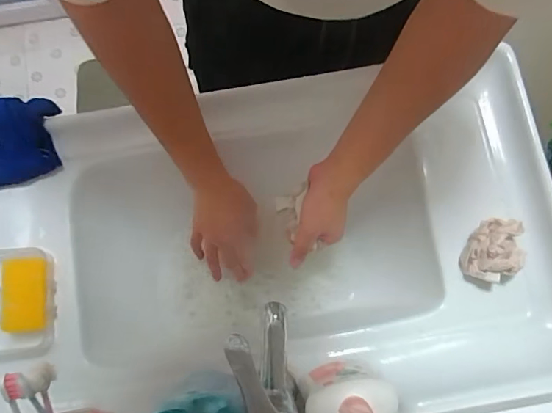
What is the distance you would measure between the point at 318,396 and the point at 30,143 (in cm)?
47.8

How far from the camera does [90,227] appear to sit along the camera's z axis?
1.977 feet

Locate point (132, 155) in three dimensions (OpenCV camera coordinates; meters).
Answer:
(-0.215, -0.077, 0.650)

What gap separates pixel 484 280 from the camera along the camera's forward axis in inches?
21.59

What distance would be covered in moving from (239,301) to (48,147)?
347 mm

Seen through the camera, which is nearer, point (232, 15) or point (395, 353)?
point (395, 353)

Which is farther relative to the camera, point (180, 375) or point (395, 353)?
point (180, 375)

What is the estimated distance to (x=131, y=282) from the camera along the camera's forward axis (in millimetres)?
622

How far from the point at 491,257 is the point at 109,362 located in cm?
51.3

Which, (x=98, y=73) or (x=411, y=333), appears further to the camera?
(x=98, y=73)

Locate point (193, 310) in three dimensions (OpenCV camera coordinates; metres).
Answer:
(-0.125, 0.160, 0.649)

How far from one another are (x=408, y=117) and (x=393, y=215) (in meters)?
0.209

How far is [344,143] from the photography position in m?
0.513

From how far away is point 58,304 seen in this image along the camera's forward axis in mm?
567

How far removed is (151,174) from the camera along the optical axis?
664mm

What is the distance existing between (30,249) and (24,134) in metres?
0.151

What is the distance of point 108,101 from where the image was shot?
3.828ft

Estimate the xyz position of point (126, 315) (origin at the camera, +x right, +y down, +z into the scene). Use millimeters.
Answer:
(-212, 156, 604)

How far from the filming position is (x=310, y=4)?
560 mm

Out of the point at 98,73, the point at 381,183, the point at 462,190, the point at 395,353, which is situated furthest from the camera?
the point at 98,73

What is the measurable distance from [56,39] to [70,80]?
0.145 metres

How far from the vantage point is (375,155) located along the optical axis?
48.9cm

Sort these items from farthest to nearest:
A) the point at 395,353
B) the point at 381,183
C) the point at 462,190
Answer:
the point at 381,183 → the point at 462,190 → the point at 395,353
